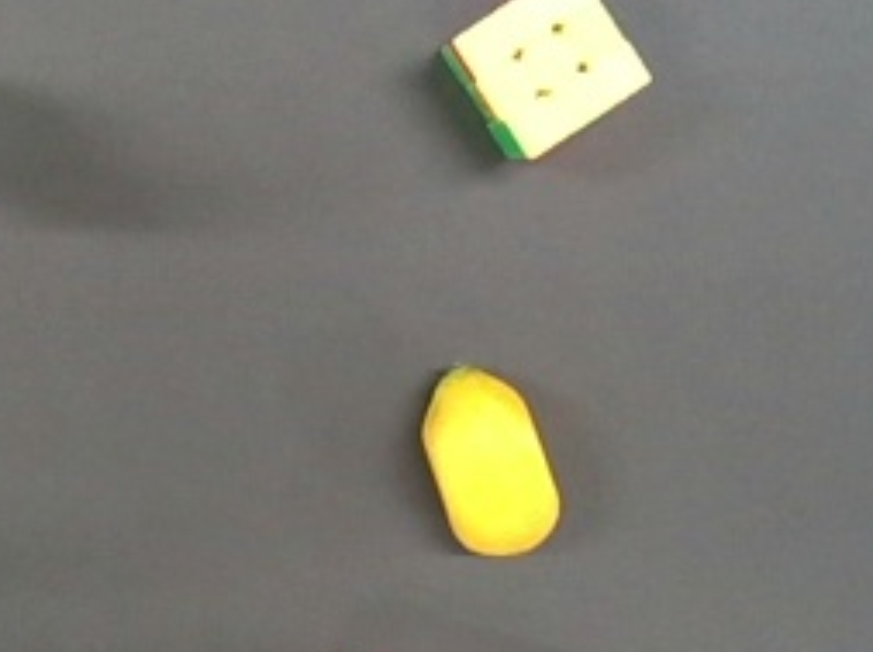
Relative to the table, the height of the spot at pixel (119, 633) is 0mm.
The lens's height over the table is 582mm.
